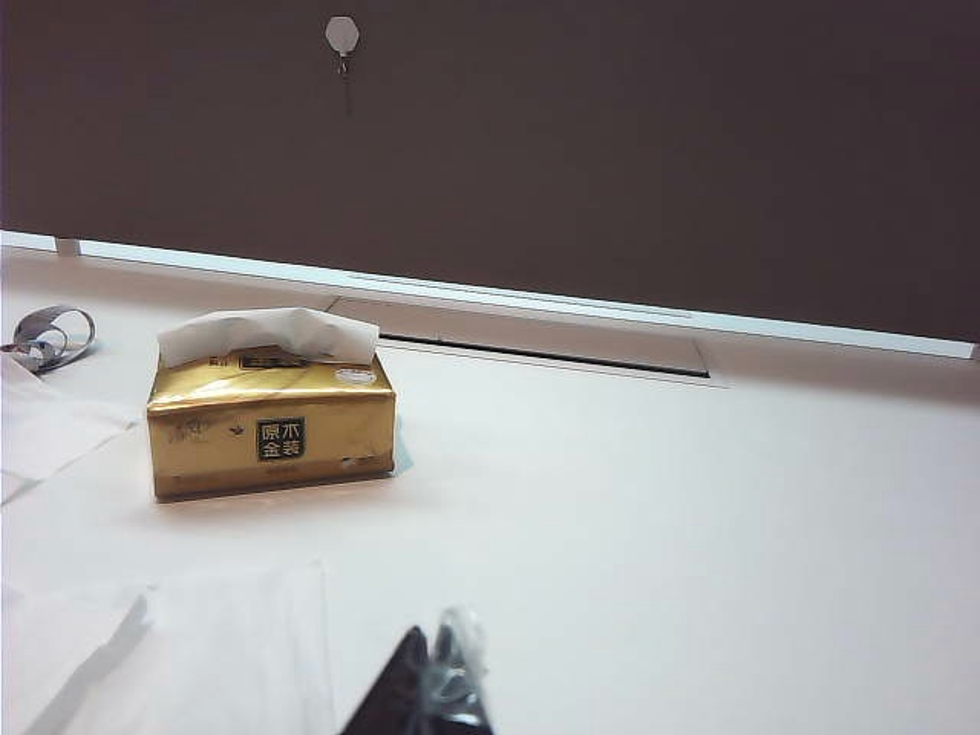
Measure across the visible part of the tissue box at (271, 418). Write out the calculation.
True size ≈ 8.4 cm
Opposite edges: (264, 347), (279, 484)
Size in pixels = sqrt((279 - 264)^2 + (484 - 347)^2) = 138 px
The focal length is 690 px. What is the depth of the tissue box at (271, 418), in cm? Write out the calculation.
Distance = focal length * true size / size in pixels = 690 * 8.4 / 138 = 42.0 cm
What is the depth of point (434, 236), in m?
0.72
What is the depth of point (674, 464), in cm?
48.4
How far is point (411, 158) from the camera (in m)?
0.69
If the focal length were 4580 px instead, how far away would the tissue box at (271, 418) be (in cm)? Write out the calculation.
Distance = focal length * true size / size in pixels = 4580 * 8.4 / 138 = 278.8 cm
